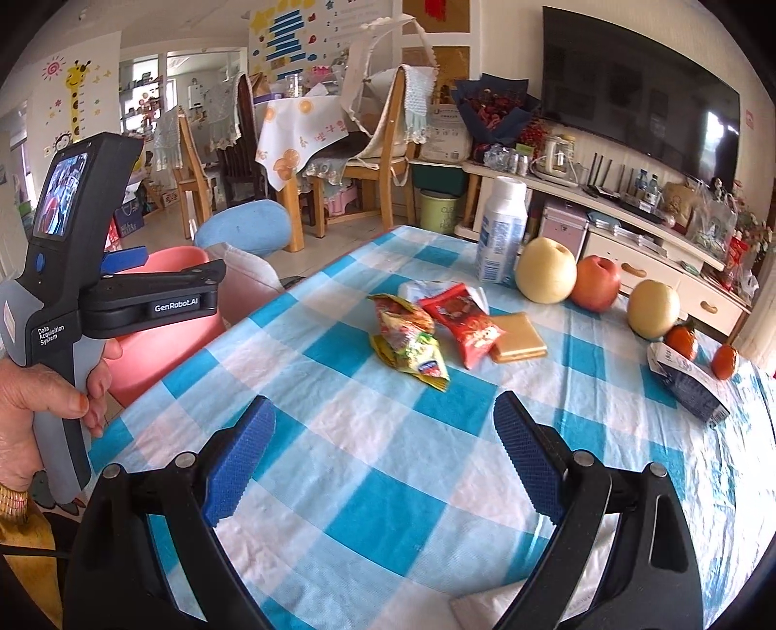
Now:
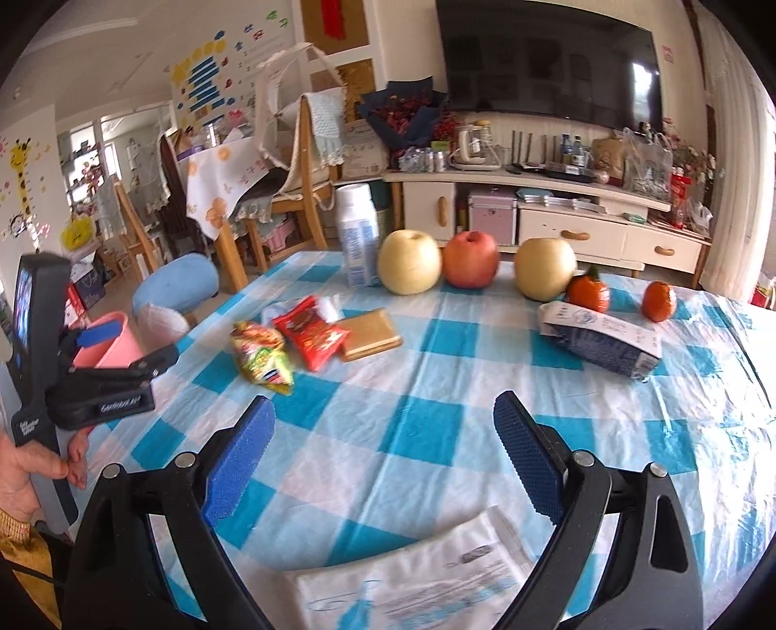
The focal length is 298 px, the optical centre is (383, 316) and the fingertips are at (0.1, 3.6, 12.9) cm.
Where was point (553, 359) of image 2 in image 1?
[657, 394]
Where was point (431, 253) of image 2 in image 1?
[572, 270]
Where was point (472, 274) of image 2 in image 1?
[599, 299]
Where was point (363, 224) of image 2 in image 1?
[516, 221]
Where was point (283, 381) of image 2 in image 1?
[441, 375]
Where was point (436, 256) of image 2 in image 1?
[575, 273]
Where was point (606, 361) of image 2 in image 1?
[692, 405]
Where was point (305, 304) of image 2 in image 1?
[455, 291]
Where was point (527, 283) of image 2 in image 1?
[640, 321]
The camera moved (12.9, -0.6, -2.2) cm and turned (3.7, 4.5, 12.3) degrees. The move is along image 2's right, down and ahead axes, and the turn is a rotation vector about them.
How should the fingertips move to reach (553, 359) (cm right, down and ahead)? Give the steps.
Match in image 1: (657, 394)
Lens distortion: too large to triangulate
Depth ≈ 24.9 cm
Right of the camera ≈ 16.2 cm
Down from the camera ≈ 4.1 cm
From the fingertips = (right, down, depth) - fingertips = (16.2, 4.1, 24.9) - (0.1, 3.6, 12.9) = (16.1, 0.5, 12.0) cm
If I closed now, would that point be between the fingertips? no
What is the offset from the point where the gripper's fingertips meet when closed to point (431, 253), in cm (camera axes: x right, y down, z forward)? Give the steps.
Match in image 1: (572, 270)
Lens distortion: too large to triangulate
Depth ≈ 33.8 cm
Right of the camera ≈ 5.6 cm
Down from the camera ≈ -7.3 cm
From the fingertips = (right, down, depth) - fingertips = (5.6, -7.3, 33.8) - (0.1, 3.6, 12.9) = (5.5, -10.9, 20.9) cm
If I closed now, would that point be between the fingertips? no
